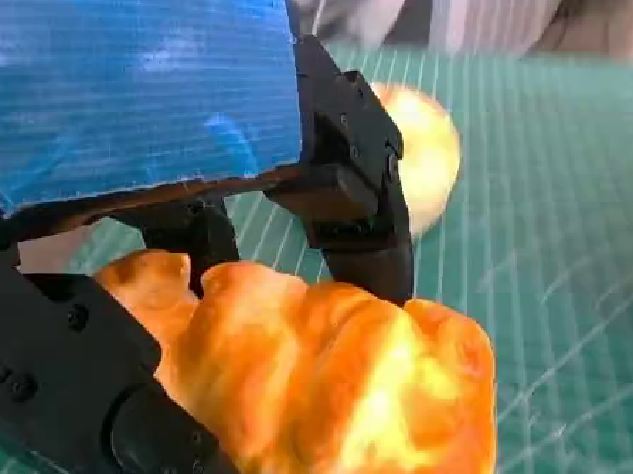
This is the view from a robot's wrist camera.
Question: Tell me if the spot at (390, 314) is beyond 6 centimetres from the camera.
Answer: Yes

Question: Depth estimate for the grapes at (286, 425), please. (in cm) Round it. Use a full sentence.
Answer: I'd need a view that shows the grapes, and this one doesn't.

